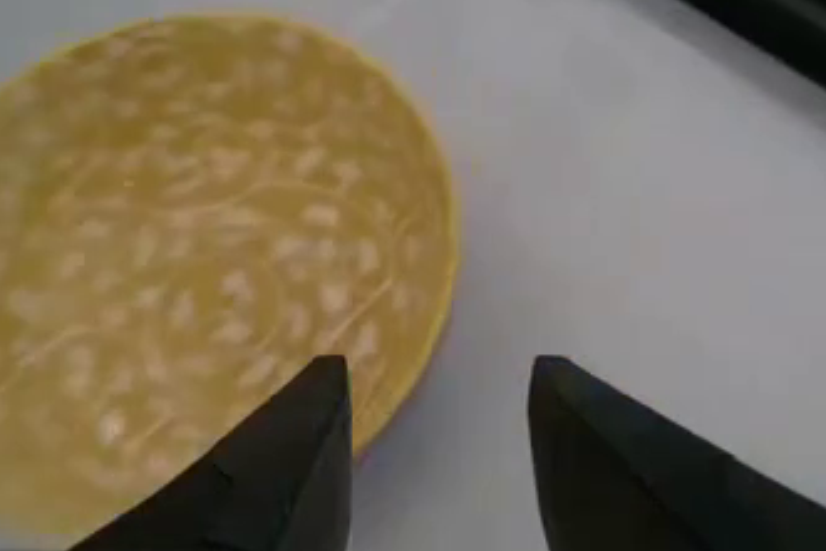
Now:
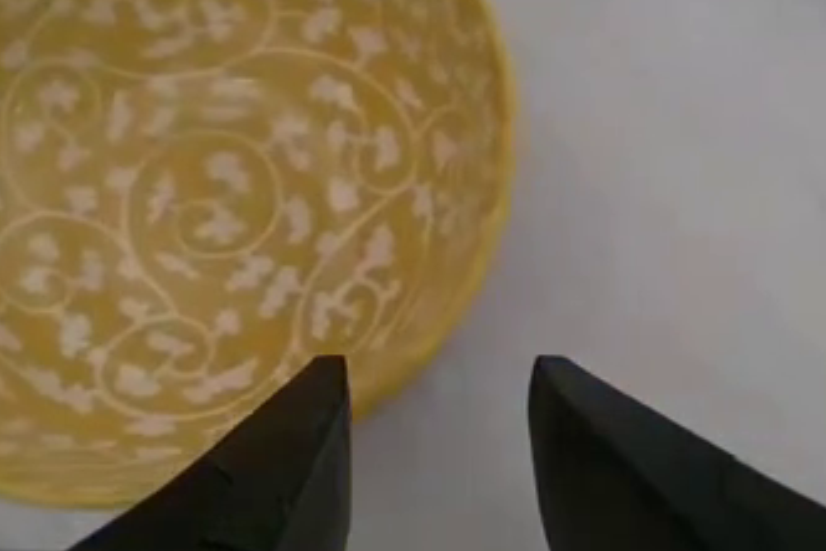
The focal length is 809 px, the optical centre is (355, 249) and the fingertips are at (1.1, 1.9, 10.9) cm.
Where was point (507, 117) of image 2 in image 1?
[449, 218]
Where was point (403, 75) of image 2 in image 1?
[377, 196]
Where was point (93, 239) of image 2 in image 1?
[124, 349]
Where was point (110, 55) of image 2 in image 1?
[138, 196]
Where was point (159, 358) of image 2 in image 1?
[183, 446]
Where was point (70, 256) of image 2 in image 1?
[105, 364]
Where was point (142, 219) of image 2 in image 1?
[165, 329]
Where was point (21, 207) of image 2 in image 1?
[63, 324]
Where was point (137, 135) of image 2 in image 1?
[160, 260]
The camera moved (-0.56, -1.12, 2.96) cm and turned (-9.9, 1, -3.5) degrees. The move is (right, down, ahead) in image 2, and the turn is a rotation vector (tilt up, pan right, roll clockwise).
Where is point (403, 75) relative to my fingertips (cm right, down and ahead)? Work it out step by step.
Same point in image 1: (377, 196)
Lens distortion: small
Without the rotation = (377, 196) rotated by (9.9, -1, 3.5) degrees = (371, 54)
Parallax in x = 371 − 403 = -32 px
Pixels from centre = 371 − 355 = 16 px
Depth = (focal length × move right − pixels from centre × move ahead) / parallax = (809 × (-0.56) − 16 × 2.96) / (-32) = (-453.04 − 47.36) / (-32) = -500.4 / (-32) = 15.6 cm
Right of the camera = (x − centre x) × depth / focal length = (403 − 355) × 15.6 / 809 = 0.9 cm
Down from the camera = (y − centre y) × depth / focal length = (75 − 249) × 15.6 / 809 = -3.4 cm
Offset = (right, down, depth) − fingertips = (0.9, -3.4, 15.6) − (1.1, 1.9, 10.9) = (-0.2, -5.3, 4.7) cm
Between the fingers? no
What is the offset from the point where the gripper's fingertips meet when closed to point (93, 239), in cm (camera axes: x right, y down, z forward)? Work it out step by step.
Same point in image 1: (124, 349)
Lens distortion: small
Without the rotation = (124, 349) rotated by (9.9, -1, 3.5) degrees = (108, 194)
Parallax in y = 194 − 239 = -45 px
Pixels from centre = 194 − 249 = -55 px
Depth = (focal length × move down − pixels from centre × move ahead) / parallax = (809 × (-1.12) − (-55) × 2.96) / (-45) = (-906.08 − (-162.8)) / (-45) = -743.28 / (-45) = 16.5 cm
Right of the camera = (x − centre x) × depth / focal length = (93 − 355) × 16.5 / 809 = -5.3 cm
Down from the camera = (y − centre y) × depth / focal length = (239 − 249) × 16.5 / 809 = -0.2 cm
Offset = (right, down, depth) − fingertips = (-5.3, -0.2, 16.5) − (1.1, 1.9, 10.9) = (-6.4, -2.1, 5.6) cm
Between the fingers? no
